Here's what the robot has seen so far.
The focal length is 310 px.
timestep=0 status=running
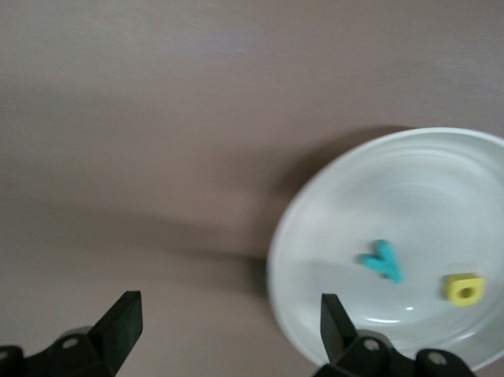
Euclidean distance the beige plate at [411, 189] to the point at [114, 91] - 21.2 centimeters.
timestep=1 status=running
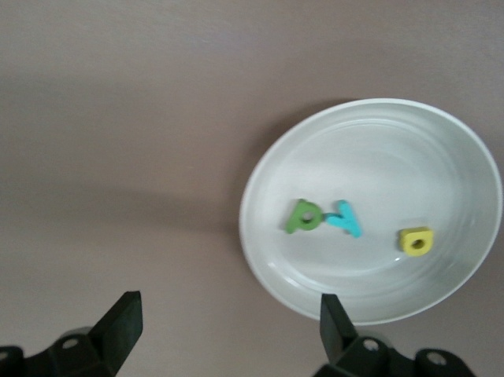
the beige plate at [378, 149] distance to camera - 23.7 centimeters.
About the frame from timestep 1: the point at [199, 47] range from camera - 22.5 centimeters.
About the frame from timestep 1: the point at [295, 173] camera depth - 24.6 centimeters.
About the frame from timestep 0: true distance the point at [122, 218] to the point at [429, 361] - 20.5 centimeters.
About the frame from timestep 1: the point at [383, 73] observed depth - 22.2 centimeters.
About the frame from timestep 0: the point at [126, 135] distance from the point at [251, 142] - 8.6 centimeters.
